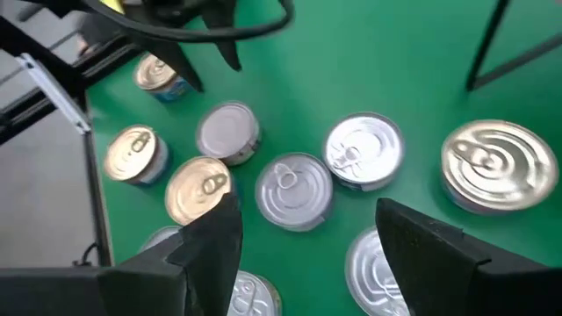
How far into the scene is the spot at (536, 59), counting from the camera?
=> about 32.7 centimetres
What's the range from the camera to the spot at (306, 46)?
=> about 43.9 centimetres
Say the depth of the silver tab-lidded tin at (293, 190).
=> about 31.6 centimetres
camera to the spot at (310, 283) distance pls
=> about 29.9 centimetres
What distance is the spot at (110, 65) from the camera at?
=> about 55.1 centimetres
Figure out whether the spot at (467, 169) or the spot at (288, 96) is nearer the camera.
=> the spot at (467, 169)
The spot at (518, 137) is how far from the camera?
=> about 25.8 centimetres
